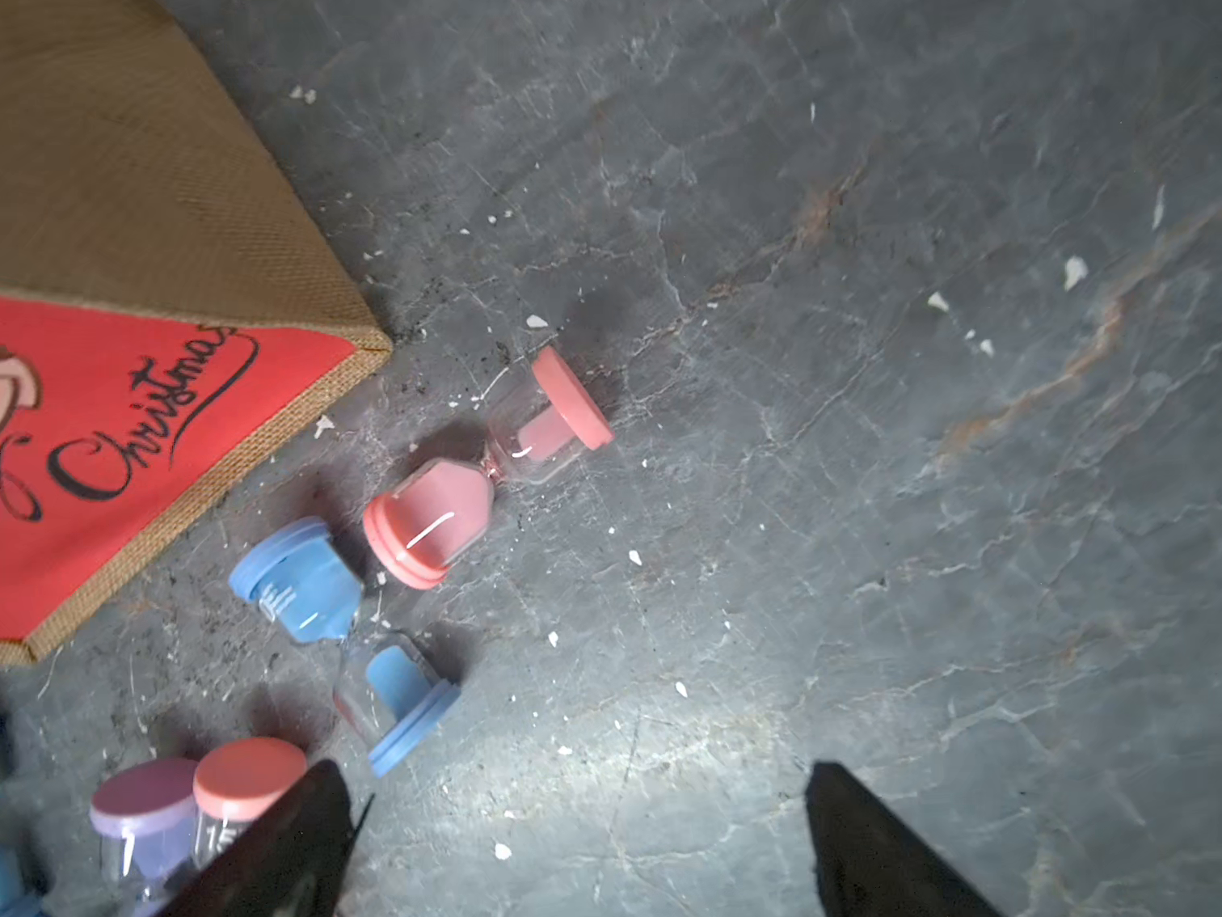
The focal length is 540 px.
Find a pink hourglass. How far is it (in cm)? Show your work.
Location: (411, 526)
Edge pixels: (378, 556), (584, 385)
Apparent size = sqrt((584 - 378)^2 + (556 - 385)^2) = 268 px
True size ≈ 10.1 cm
Depth = focal length * true size / apparent size = 540 * 10.1 / 268 = 20.4 cm
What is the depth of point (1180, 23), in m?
0.200
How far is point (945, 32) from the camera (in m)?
0.211
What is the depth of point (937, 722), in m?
0.223
